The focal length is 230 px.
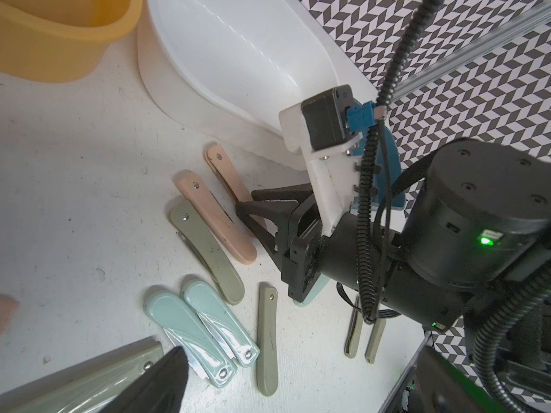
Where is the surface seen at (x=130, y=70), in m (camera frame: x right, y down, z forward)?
(-0.120, -0.105, 0.211)

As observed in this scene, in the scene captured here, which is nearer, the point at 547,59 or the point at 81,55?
the point at 81,55

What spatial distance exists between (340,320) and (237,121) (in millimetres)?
308

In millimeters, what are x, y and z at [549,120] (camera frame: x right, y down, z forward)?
(660, -199, 522)

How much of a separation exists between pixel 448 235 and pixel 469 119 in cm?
74.9

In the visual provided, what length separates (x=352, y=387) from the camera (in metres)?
0.34

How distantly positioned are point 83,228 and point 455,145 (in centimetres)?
23.3

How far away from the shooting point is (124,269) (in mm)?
174

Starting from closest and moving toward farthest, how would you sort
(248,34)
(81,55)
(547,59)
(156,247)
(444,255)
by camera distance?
(444,255)
(81,55)
(156,247)
(248,34)
(547,59)

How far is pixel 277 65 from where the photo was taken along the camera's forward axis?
0.34 metres

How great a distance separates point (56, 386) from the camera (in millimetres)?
137

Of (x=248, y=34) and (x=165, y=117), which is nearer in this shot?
(x=165, y=117)

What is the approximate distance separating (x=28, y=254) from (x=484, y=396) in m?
0.22

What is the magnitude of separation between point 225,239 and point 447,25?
28.96 inches

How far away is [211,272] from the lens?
0.22 m

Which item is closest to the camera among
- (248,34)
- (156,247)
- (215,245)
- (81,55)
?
(81,55)

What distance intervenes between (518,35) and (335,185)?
801mm

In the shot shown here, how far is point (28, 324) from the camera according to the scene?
13.8 centimetres

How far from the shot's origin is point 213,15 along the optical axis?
0.905ft

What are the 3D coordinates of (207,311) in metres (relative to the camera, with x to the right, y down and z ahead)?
(-0.059, 0.088, 0.204)

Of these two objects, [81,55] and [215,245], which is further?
[215,245]

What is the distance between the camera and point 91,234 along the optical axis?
6.56 inches

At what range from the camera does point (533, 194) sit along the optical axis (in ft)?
0.32
